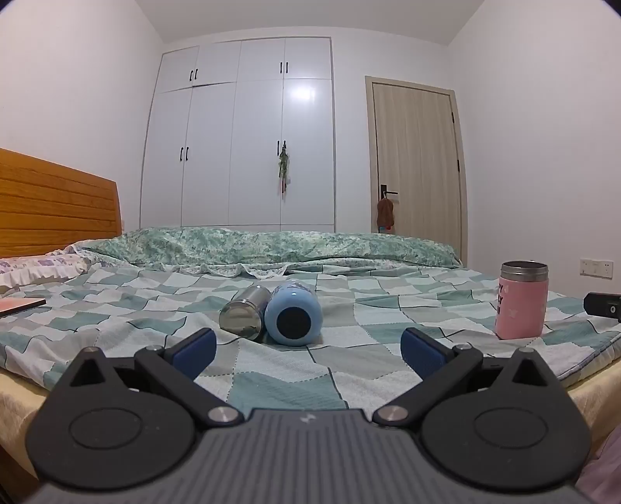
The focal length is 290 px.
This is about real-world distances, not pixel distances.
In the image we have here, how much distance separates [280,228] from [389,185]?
99.5 centimetres

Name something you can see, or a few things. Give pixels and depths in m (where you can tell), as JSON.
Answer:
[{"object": "steel cup", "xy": [245, 312], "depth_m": 0.395}, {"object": "flat book", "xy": [19, 304]}, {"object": "light blue cup", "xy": [294, 316], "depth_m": 0.385}, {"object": "rolled green quilt", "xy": [272, 244], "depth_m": 1.215}, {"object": "bed", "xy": [117, 310]}, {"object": "wooden headboard", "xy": [54, 198]}]

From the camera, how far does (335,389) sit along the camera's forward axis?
0.811 feet

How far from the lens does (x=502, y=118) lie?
1.729m

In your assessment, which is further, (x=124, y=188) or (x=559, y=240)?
(x=124, y=188)

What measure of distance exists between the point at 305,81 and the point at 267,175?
962mm

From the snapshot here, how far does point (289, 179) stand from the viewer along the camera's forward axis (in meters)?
2.321

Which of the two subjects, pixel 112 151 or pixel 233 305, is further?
pixel 112 151

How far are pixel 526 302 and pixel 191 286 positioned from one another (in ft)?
2.842

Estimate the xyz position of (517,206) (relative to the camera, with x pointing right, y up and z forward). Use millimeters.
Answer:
(1522, 377, 1716)

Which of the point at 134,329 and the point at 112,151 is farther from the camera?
the point at 112,151

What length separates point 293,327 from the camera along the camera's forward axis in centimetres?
38.5

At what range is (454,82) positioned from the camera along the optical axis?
2.306m

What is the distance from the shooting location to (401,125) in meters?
2.324

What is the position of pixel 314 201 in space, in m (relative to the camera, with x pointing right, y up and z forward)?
(0.038, 0.461, 2.338)

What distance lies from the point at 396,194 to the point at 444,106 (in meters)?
1.092

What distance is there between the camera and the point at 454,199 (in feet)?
7.792

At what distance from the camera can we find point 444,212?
2.378m
